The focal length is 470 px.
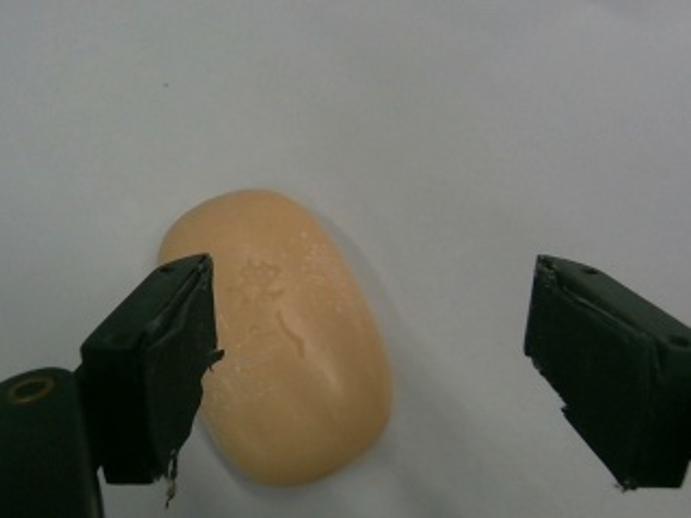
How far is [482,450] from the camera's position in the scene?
0.487 ft

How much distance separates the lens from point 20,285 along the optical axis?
0.517 ft

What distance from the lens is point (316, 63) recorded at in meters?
0.199

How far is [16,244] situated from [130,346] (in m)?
0.134

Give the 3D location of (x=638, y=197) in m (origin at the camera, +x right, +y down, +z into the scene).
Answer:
(0.114, -0.024, 0.185)

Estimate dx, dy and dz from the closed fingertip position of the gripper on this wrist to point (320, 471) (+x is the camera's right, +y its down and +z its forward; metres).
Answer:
(-0.013, 0.053, 0.019)

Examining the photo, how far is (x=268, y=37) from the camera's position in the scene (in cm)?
20.3

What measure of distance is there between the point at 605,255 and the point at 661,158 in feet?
0.175

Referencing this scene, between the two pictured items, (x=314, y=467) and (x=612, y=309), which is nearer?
(x=612, y=309)

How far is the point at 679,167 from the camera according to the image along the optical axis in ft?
0.626

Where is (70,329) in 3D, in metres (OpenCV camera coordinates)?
(-0.092, 0.023, 0.154)

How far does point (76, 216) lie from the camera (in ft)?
0.552

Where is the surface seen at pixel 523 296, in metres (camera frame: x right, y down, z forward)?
(0.063, 0.013, 0.168)

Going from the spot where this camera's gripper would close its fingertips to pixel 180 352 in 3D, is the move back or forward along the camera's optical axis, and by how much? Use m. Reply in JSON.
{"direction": "back", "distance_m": 0.037}

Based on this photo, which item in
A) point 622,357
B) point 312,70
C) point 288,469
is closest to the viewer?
point 622,357

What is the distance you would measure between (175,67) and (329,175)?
0.082m

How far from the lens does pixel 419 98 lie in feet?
0.641

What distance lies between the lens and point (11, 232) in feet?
0.540

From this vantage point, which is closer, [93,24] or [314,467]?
[314,467]

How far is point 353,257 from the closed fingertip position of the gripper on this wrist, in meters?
0.057

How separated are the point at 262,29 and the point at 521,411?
0.185 metres

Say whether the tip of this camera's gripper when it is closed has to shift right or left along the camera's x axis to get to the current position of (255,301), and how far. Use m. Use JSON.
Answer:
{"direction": "left", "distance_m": 0.031}

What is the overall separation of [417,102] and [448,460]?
0.447 feet

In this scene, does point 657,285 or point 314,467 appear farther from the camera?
point 657,285

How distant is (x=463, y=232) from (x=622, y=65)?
0.372ft

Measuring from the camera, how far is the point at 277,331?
0.425 feet

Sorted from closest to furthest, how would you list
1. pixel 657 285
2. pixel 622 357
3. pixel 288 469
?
pixel 622 357 < pixel 288 469 < pixel 657 285
